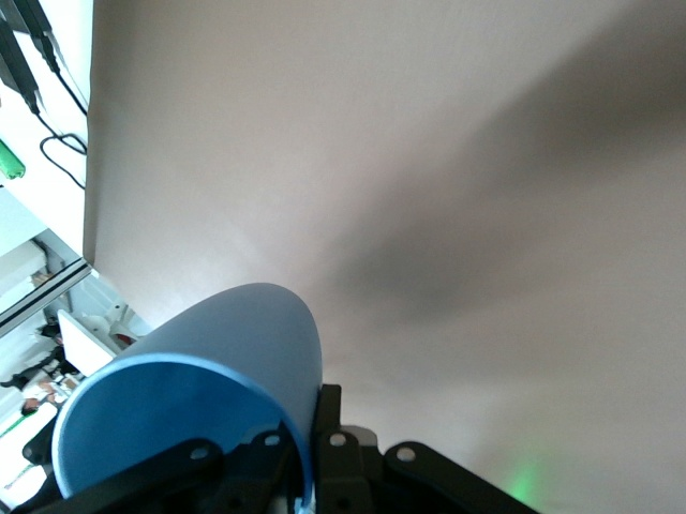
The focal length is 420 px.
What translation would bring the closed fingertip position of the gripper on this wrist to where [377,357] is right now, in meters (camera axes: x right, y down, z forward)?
(0.060, 0.091, 0.470)

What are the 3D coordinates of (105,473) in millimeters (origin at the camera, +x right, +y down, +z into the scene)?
(-78, 70, 133)

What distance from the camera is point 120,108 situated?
0.572m

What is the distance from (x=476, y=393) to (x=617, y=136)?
384mm

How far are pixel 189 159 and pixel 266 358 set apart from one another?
0.505 m

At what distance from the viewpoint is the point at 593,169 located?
29.9 cm

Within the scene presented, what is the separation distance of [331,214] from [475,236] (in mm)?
167

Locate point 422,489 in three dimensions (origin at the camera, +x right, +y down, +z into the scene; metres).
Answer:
(0.018, 0.056, 0.099)

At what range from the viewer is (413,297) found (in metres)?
0.497

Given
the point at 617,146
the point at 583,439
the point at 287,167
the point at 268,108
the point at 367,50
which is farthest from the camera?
the point at 583,439

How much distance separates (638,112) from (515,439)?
0.472 m

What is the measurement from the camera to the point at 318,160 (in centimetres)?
43.6

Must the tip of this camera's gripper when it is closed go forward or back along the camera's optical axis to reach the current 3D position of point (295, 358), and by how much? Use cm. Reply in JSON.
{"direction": "back", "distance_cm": 2.4}

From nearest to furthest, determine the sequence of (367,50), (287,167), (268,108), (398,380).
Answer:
(367,50) < (268,108) < (287,167) < (398,380)

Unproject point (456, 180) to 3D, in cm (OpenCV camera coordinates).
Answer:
(9.7, -6.9, 36.6)

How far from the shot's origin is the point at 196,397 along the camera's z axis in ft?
0.587

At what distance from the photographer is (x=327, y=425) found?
12.8 centimetres

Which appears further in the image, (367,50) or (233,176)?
(233,176)

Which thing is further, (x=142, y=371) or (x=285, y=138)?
(x=285, y=138)

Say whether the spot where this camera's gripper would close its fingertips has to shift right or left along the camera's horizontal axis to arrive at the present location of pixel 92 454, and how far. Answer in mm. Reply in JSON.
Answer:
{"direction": "left", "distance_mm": 69}

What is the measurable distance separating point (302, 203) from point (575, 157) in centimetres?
29.4

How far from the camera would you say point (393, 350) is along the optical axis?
0.596m

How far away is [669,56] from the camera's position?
23.8 cm

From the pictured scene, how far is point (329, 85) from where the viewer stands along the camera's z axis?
371 mm

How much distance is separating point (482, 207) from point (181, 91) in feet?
1.196

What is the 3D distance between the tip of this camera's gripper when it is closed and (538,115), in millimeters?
256

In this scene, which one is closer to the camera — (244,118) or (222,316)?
(222,316)
